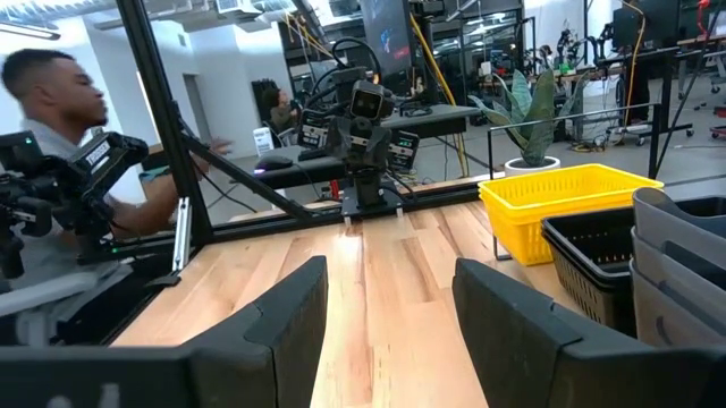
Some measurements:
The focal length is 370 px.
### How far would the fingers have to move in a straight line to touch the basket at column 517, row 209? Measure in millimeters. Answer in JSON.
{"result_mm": 385}

